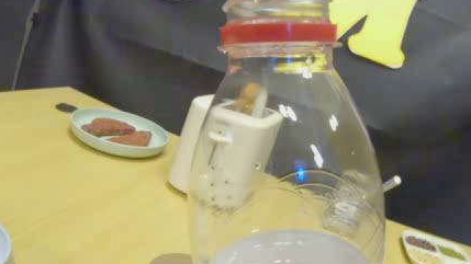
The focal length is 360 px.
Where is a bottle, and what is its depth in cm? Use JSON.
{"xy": [284, 173], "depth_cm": 8.6}
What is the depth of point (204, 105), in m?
0.50
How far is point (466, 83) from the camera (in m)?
0.79
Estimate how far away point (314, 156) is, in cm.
8.7
